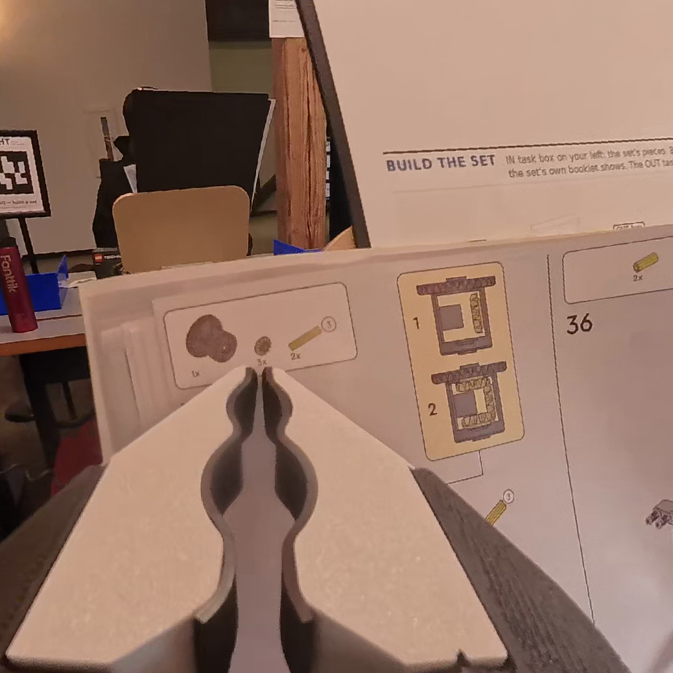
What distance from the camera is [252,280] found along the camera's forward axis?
6.23 inches

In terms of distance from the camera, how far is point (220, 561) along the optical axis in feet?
0.233

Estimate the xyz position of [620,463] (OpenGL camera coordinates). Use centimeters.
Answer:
(9.7, -4.6, -19.4)

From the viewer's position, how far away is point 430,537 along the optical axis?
8.1cm

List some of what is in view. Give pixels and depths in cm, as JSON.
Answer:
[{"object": "instruction booklet", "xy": [650, 438], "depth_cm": 19.9}]

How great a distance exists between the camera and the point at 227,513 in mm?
142

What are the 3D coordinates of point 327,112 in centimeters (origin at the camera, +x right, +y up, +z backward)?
(-0.6, 7.0, -18.3)

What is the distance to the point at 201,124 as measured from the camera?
3.916 ft

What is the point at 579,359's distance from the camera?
0.193m

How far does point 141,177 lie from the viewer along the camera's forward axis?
4.053 feet

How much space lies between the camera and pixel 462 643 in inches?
2.52
